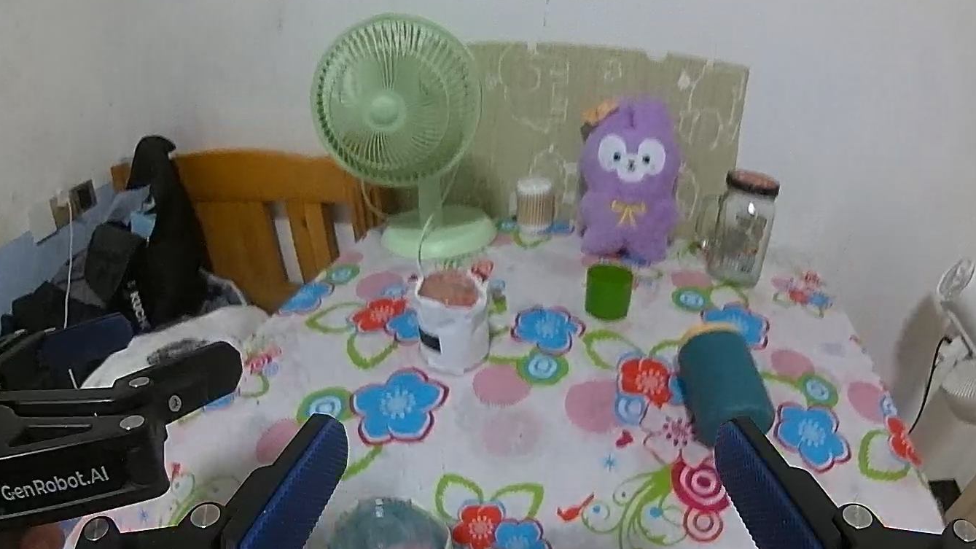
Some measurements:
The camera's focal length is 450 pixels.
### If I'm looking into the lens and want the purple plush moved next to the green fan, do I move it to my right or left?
Right

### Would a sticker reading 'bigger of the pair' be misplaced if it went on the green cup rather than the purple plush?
Yes

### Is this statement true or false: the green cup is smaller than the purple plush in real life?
True

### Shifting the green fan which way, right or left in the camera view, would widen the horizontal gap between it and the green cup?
Left

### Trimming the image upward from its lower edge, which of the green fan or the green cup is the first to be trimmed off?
The green cup

